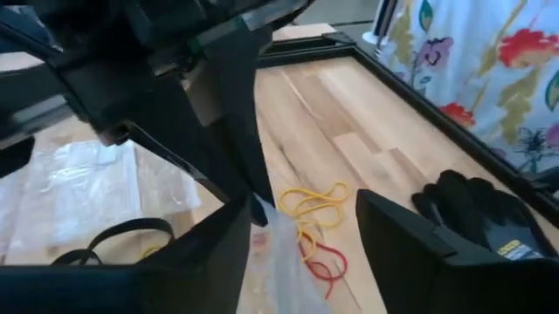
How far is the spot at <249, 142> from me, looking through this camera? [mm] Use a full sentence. Looking through the camera, the spot at <249, 142> is about 119 millimetres away.
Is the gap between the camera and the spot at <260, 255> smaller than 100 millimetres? no
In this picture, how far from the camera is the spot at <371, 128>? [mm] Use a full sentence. The spot at <371, 128> lies at roughly 456 millimetres from the camera.
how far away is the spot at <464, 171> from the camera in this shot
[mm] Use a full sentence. The photo places the spot at <464, 171> at a depth of 400 millimetres.
